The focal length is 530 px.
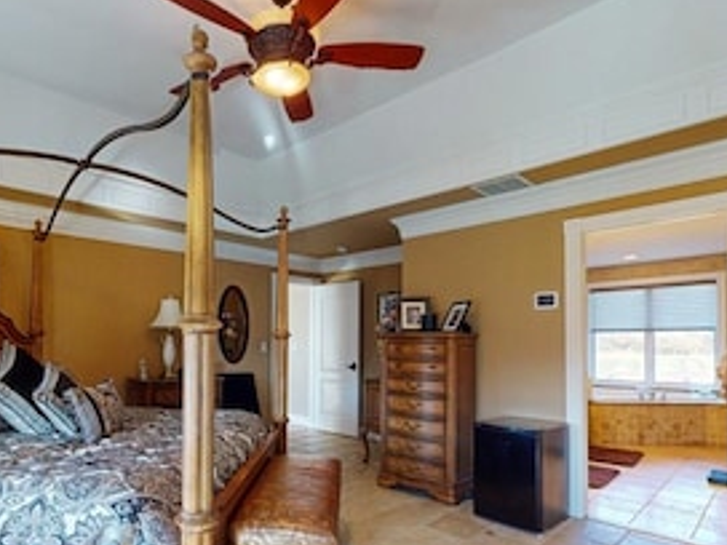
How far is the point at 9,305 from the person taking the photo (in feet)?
11.5

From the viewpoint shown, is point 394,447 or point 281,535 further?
point 394,447

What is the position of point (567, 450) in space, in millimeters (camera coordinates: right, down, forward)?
(1335, 1300, 4035)

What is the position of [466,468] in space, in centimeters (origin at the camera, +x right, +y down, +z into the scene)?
(71, 156, 424)

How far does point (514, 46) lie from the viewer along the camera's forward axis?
11.8 feet

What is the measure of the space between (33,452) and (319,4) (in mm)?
2200

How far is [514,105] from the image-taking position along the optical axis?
3.78m

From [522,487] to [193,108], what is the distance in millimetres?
3123

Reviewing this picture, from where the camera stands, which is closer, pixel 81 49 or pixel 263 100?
pixel 81 49

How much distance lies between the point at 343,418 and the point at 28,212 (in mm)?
4355

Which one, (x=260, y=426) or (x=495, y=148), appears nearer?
(x=260, y=426)

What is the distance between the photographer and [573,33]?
135 inches

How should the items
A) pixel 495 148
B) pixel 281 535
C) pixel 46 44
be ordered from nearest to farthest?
pixel 281 535
pixel 46 44
pixel 495 148

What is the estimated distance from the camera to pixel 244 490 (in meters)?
2.32

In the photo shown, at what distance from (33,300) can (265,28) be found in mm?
2622

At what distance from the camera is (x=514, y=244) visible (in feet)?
14.8

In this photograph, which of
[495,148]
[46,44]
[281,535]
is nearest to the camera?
[281,535]

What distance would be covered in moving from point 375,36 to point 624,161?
1764mm

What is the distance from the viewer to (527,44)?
140 inches

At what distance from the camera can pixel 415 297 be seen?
4999mm

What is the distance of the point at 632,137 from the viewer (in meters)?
3.51

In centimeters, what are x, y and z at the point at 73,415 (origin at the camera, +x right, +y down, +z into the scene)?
(-148, 73, 235)

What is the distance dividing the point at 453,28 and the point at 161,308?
3095 millimetres
